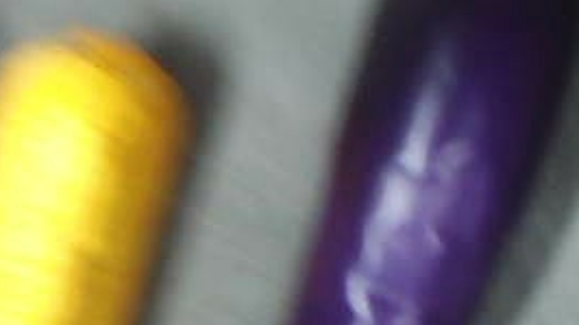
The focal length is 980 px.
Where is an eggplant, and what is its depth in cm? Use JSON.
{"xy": [427, 214], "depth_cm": 20.7}
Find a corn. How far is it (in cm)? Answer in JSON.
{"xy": [59, 243], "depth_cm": 23.9}
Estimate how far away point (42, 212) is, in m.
0.238
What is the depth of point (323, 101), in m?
0.257
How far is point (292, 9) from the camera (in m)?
0.260
